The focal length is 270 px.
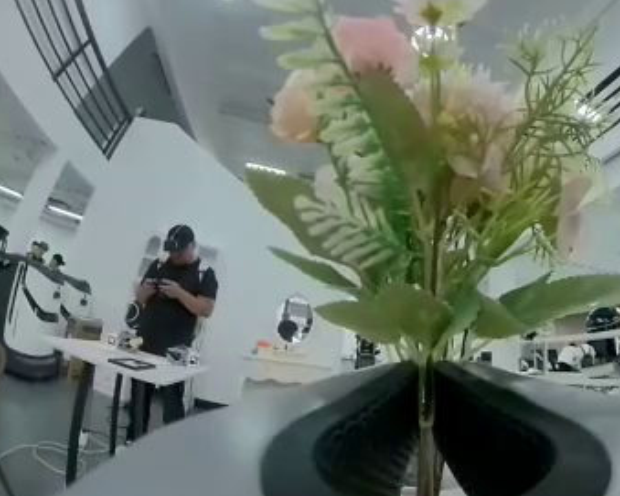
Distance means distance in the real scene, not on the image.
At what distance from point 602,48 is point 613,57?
7.67 inches

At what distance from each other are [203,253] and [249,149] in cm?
509.2

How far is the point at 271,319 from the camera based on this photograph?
3388mm

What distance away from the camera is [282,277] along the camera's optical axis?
3.577 m

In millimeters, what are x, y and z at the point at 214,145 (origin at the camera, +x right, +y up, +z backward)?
(-2497, 2496, -7064)

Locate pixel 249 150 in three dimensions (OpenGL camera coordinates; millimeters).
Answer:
(-1783, 2658, -7881)

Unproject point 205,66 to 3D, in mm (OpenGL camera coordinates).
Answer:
(-2299, 3443, -5115)

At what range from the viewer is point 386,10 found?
332.4 centimetres

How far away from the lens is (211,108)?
20.020 ft

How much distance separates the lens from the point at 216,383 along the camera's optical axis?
10.193ft

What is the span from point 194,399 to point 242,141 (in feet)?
20.946

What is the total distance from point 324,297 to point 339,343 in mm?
594

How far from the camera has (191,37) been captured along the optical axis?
4329mm

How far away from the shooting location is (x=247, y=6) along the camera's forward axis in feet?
13.036

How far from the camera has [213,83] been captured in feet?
18.371

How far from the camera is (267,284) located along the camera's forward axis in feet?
11.549
